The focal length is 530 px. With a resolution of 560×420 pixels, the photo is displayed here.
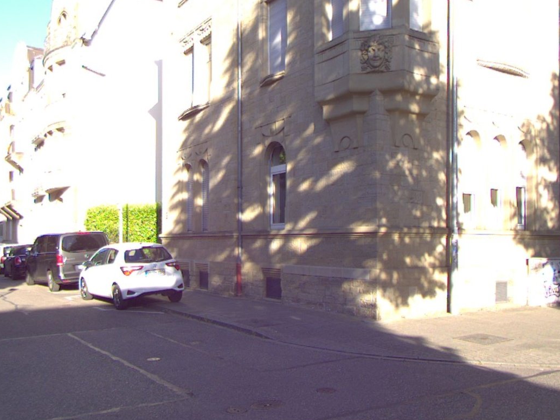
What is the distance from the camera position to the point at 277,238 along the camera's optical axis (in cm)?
1290

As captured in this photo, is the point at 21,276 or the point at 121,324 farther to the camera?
the point at 21,276

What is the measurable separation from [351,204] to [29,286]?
461 inches

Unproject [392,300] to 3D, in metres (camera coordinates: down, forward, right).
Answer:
(1.71, 10.75, 2.17)

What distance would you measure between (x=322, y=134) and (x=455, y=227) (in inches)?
136

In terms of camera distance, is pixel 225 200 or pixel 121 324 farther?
pixel 225 200

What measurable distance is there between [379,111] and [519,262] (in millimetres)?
5408

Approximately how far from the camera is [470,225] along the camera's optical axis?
40.2 feet

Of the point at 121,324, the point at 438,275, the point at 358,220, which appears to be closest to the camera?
the point at 121,324

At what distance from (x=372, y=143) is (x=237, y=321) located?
4169 millimetres

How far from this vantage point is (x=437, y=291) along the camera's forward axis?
37.9 ft

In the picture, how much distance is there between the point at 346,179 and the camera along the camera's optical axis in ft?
36.5

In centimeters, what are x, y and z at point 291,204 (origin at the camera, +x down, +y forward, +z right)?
(-12, 1253, 25)

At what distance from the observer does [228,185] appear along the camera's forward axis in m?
14.3

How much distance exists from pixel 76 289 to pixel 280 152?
7.55m

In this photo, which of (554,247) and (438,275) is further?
(554,247)

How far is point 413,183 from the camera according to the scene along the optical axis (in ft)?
37.0

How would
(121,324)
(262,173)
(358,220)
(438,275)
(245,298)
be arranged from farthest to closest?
(262,173), (245,298), (438,275), (358,220), (121,324)

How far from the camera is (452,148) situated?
1204 centimetres

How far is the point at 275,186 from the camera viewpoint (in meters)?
14.0

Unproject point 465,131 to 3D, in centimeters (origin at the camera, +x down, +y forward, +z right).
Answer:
(-168, 1272, 413)

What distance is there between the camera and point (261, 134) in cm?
1363

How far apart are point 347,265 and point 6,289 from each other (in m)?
11.0
